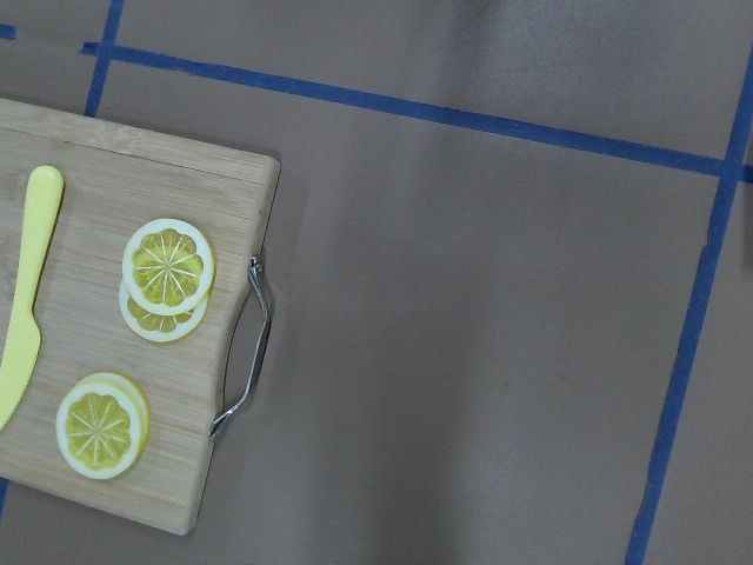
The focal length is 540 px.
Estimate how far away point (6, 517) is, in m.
0.36
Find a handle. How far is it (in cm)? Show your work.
Location: (45, 179)
Opposite edges: (24, 311), (48, 167)
Size in the image = √((48 − 24)² + (311 − 167)²) = 146 px
True size ≈ 9.1 cm
Depth = focal length × true size ÷ size in the image = 540 × 9.1 ÷ 146 = 33.7 cm
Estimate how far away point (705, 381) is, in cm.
30.3
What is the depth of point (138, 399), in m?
0.33
